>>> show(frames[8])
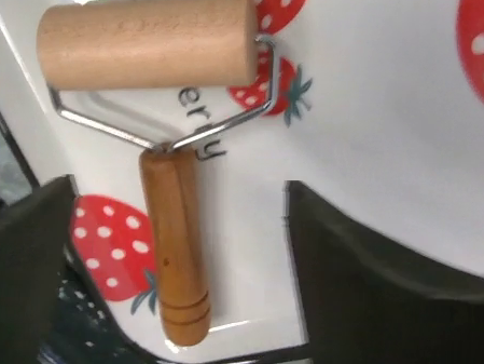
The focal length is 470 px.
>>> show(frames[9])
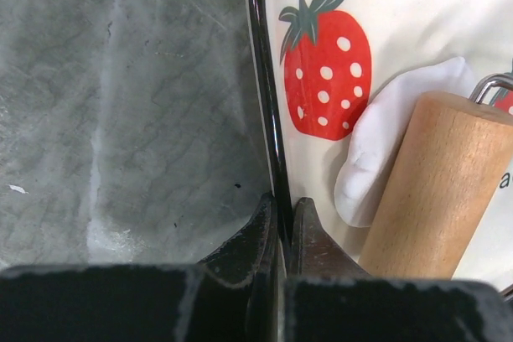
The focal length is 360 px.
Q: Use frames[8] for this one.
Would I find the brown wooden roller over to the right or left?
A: left
